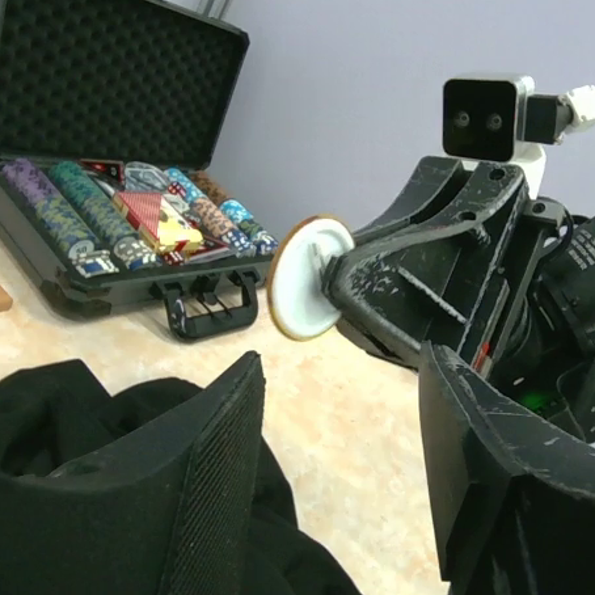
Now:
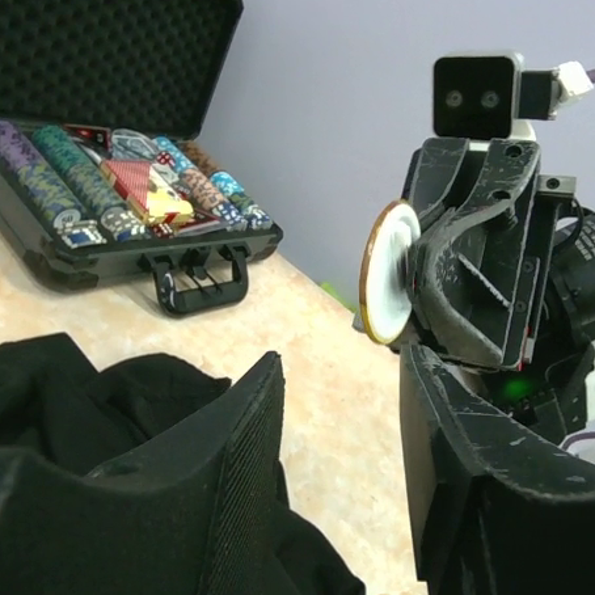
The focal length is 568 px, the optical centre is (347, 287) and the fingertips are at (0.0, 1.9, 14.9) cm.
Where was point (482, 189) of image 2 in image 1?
[453, 209]
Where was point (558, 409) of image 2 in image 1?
[573, 419]
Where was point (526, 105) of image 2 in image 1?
[532, 129]
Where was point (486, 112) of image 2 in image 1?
[492, 133]
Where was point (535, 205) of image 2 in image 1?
[515, 227]
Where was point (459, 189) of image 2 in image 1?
[434, 207]
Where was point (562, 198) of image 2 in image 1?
[547, 223]
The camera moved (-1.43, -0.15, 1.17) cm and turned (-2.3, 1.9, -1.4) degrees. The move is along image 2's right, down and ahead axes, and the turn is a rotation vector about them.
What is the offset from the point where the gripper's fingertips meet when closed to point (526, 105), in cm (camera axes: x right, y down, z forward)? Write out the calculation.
Match in image 1: (532, 129)
Lens distortion: small
With the camera's turn undone = (532, 129) rotated by (2.3, -1.9, 1.4) degrees = (518, 110)
Parallax in x = 518 − 526 = -8 px, too small to triangulate
Depth ≈ 28.3 cm
Right of the camera = (x − centre x) × depth / focal length = (526 − 347) × 28.3 / 568 = 8.9 cm
Down from the camera = (y − centre y) × depth / focal length = (105 − 287) × 28.3 / 568 = -9.1 cm
From the fingertips = (right, down, depth) − fingertips = (8.9, -9.1, 28.3) − (0.0, 1.9, 14.9) = (8.9, -11.0, 13.4) cm
Is that point where the fingertips would close? no
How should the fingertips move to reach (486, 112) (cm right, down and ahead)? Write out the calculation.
Match in image 1: (492, 133)
Lens distortion: small
With the camera's turn undone = (492, 133) rotated by (2.3, -1.9, 1.4) degrees = (478, 113)
Parallax in x = 478 − 486 = -8 px, too small to triangulate
Depth ≈ 28.3 cm
Right of the camera = (x − centre x) × depth / focal length = (486 − 347) × 28.3 / 568 = 6.9 cm
Down from the camera = (y − centre y) × depth / focal length = (112 − 287) × 28.3 / 568 = -8.7 cm
From the fingertips = (right, down, depth) − fingertips = (6.9, -8.7, 28.3) − (0.0, 1.9, 14.9) = (6.9, -10.6, 13.4) cm
Is that point where the fingertips would close? no
